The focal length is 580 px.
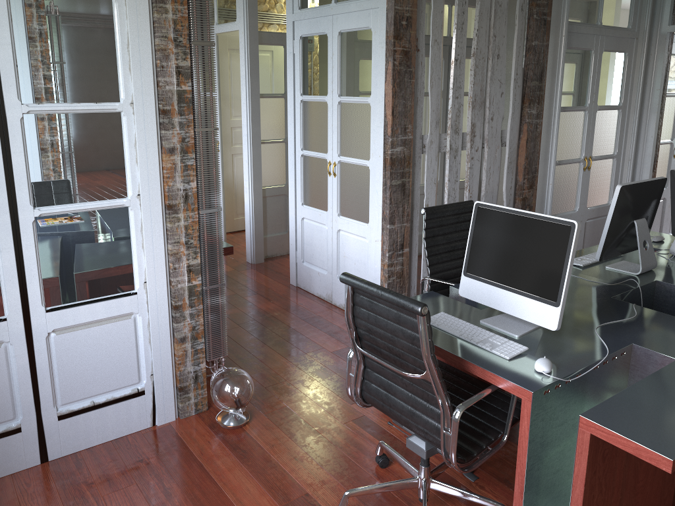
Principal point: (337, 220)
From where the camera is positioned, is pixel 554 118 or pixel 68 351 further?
pixel 554 118

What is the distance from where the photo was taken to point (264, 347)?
387 centimetres

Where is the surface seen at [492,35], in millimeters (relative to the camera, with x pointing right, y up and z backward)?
(1011, 1211, -3816)

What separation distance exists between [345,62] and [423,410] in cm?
273

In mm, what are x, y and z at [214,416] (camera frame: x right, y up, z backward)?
(-645, -1028, -3063)

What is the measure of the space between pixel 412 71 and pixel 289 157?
66.8 inches

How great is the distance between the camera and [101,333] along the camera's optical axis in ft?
8.97

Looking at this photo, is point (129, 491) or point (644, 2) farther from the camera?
point (644, 2)

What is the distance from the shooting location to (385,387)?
223 cm

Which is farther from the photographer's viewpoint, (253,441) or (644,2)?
(644,2)

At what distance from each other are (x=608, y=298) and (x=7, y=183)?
8.76ft

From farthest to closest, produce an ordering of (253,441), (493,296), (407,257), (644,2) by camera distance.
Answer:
1. (644,2)
2. (407,257)
3. (253,441)
4. (493,296)

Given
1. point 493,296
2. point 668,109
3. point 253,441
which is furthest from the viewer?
point 668,109

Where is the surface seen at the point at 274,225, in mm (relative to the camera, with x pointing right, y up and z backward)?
(-632, -53, -5857)

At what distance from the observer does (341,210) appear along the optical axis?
173 inches

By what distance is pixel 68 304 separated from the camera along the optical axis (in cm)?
262

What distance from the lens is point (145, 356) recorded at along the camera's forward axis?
2.87 m

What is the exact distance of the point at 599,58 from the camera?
4.59 m

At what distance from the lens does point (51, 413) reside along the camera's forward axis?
2652mm

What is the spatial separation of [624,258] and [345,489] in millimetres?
2042

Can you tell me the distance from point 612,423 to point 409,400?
2.26ft

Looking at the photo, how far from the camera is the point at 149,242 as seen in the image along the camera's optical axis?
2.77 metres

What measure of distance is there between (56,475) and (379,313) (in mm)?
1699
